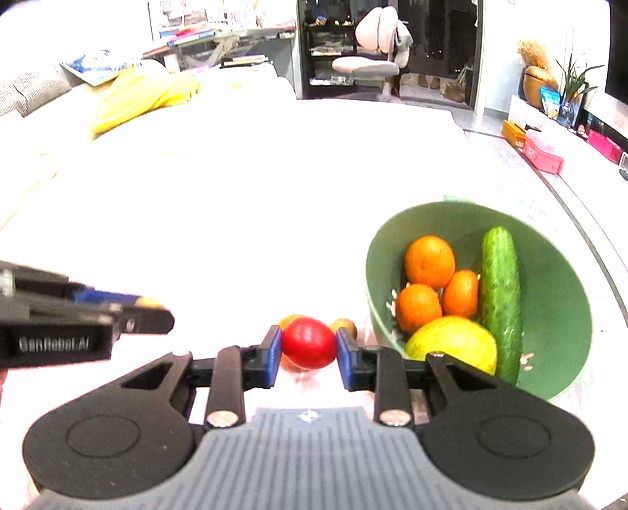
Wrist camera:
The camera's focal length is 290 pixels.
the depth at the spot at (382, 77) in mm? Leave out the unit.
1794

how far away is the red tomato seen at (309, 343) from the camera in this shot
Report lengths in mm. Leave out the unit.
130

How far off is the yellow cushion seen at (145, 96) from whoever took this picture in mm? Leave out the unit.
927

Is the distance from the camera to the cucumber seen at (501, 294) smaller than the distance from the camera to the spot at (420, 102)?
Yes

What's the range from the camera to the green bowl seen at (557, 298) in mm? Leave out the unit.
191

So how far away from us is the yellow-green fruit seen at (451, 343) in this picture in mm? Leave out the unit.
165

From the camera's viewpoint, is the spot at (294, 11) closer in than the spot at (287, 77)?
Yes

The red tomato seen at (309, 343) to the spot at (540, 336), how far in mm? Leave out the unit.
224

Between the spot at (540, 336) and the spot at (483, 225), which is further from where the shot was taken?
spot at (483, 225)

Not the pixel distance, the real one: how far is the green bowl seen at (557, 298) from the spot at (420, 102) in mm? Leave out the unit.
2783

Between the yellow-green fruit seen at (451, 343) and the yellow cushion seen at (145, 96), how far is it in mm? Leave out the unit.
1311

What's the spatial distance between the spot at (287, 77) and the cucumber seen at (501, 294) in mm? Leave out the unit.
2760

